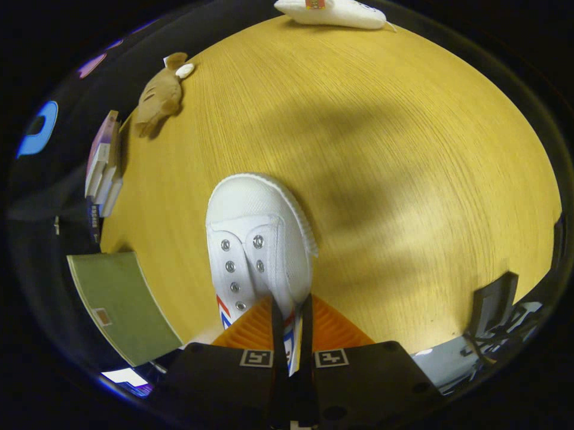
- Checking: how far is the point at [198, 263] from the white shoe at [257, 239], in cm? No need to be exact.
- The Euclidean distance from the point at [198, 263] to the white shoe at [257, 239] measures 16 cm.
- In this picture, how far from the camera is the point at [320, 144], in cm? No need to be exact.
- Seen from the camera, the point at [320, 144] lies at a depth of 17 cm.
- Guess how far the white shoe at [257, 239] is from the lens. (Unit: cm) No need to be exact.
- The white shoe at [257, 239] sits 13 cm from the camera.
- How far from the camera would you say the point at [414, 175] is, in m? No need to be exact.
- The distance between the lens and the point at [414, 175] is 0.14 m.
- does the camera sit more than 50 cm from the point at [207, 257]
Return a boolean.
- false
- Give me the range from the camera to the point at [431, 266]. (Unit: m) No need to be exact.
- The point at [431, 266] sits 0.13 m from the camera.
